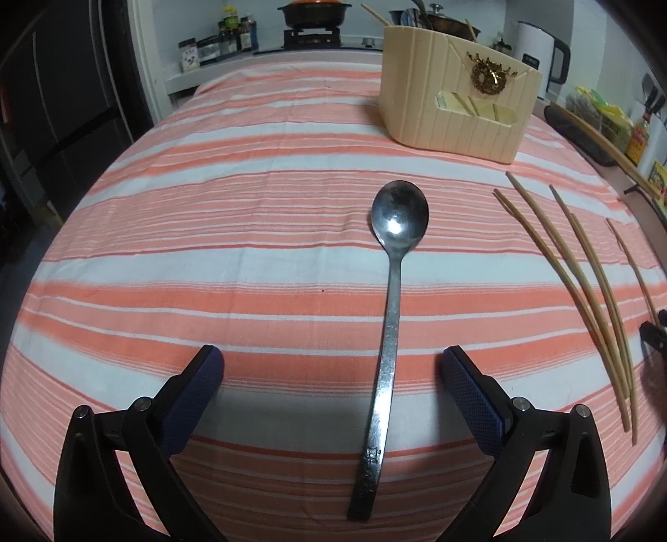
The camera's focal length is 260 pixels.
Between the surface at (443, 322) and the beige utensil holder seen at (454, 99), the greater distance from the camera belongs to the beige utensil holder seen at (454, 99).
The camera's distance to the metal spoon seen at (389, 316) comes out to 11.9 centimetres.
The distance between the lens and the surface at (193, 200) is 17.7 centimetres.
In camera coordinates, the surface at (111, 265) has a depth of 14.0 centimetres.
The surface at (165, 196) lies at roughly 18.5 centimetres from the camera.
